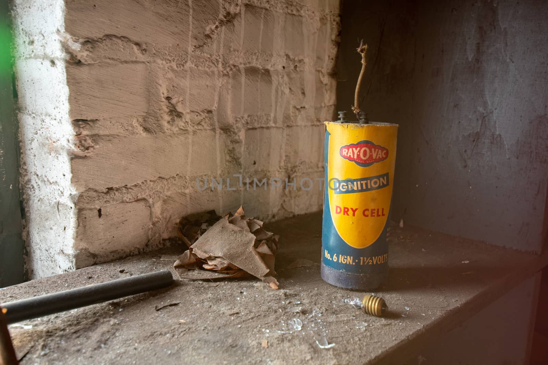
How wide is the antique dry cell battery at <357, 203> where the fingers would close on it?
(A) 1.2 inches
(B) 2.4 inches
B

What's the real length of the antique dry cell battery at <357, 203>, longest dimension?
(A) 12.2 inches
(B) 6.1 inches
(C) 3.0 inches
B

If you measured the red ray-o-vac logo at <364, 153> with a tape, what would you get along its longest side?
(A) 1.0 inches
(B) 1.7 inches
B

